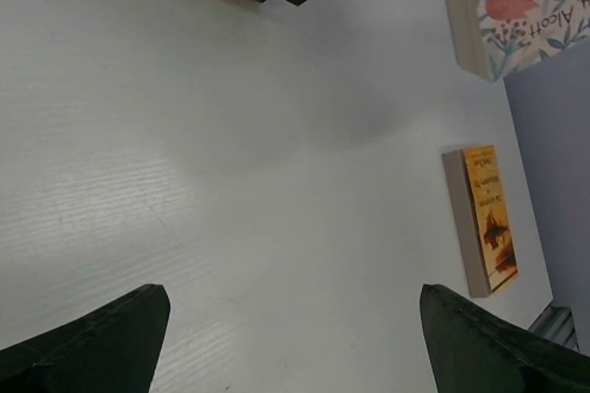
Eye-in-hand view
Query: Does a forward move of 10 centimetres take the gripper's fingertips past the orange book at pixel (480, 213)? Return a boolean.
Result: False
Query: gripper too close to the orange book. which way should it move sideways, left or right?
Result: Left
